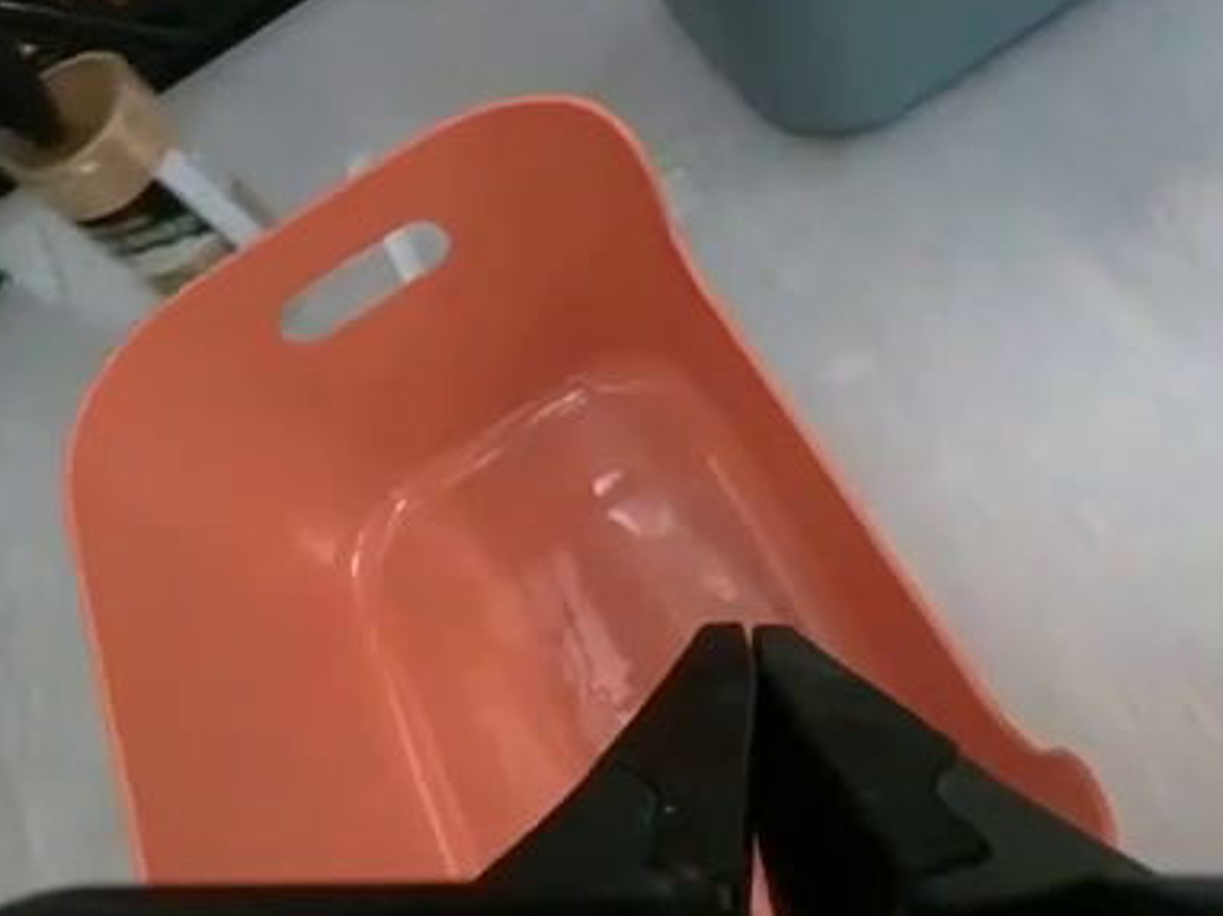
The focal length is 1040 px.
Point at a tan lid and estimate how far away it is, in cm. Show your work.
Pixel: (88, 171)
Edges: (43, 195), (137, 78)
Apparent size = √((137 − 43)² + (195 − 78)²) = 150 px
True size ≈ 5.3 cm
Depth = focal length × true size / apparent size = 1040 × 5.3 / 150 = 36.7 cm
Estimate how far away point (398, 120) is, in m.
0.492
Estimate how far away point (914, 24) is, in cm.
34.9
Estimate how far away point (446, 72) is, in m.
0.497
